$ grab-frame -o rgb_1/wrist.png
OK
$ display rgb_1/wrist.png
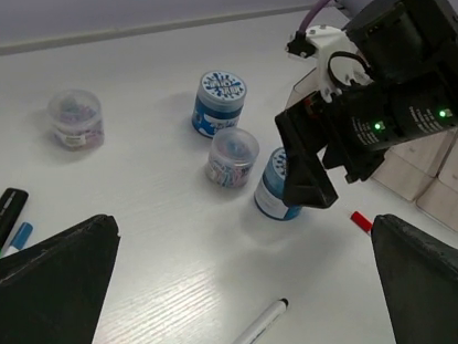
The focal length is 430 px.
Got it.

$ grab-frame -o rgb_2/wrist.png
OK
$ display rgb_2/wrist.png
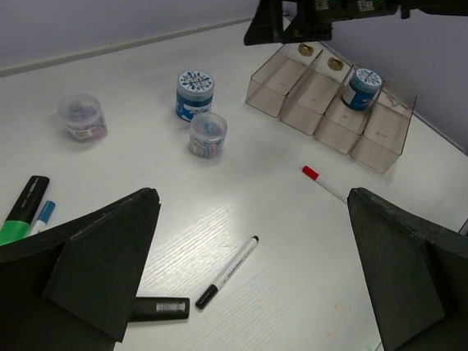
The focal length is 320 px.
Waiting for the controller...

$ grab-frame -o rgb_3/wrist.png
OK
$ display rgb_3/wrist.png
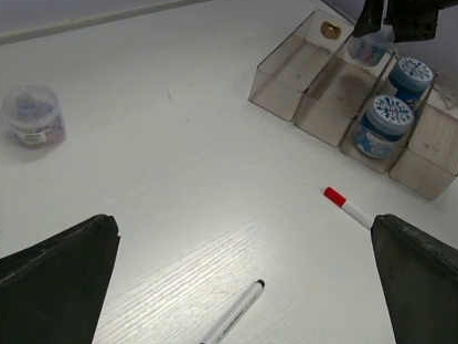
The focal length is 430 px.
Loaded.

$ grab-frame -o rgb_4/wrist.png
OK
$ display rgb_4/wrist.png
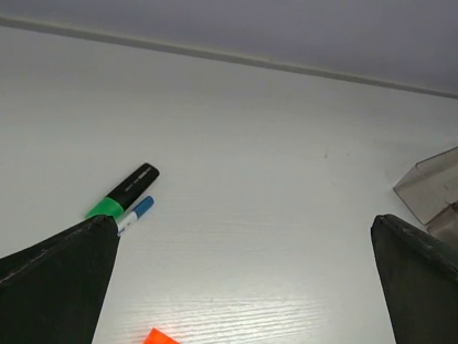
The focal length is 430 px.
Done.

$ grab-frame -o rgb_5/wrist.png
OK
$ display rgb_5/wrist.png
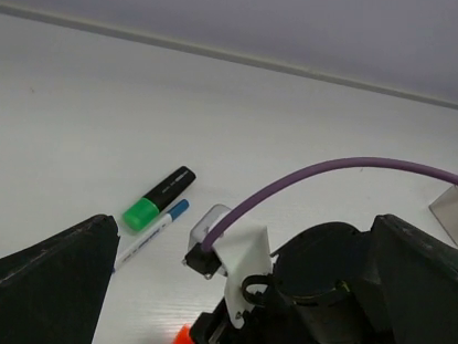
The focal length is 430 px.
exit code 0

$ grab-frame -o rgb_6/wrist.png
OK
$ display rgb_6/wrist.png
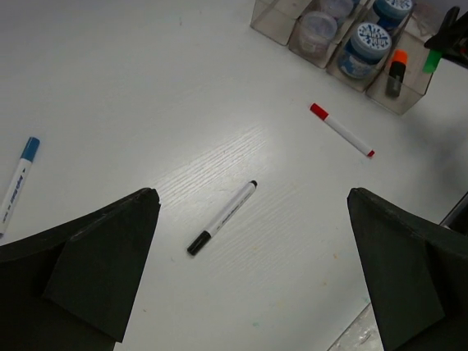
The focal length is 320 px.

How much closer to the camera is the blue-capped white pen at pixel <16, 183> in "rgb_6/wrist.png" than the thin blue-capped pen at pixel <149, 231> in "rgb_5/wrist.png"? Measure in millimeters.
100 mm
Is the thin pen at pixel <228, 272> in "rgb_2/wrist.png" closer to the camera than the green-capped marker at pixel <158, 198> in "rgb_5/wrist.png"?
yes
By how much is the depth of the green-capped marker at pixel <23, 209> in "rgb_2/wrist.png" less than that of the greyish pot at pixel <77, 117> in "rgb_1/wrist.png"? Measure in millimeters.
99 mm
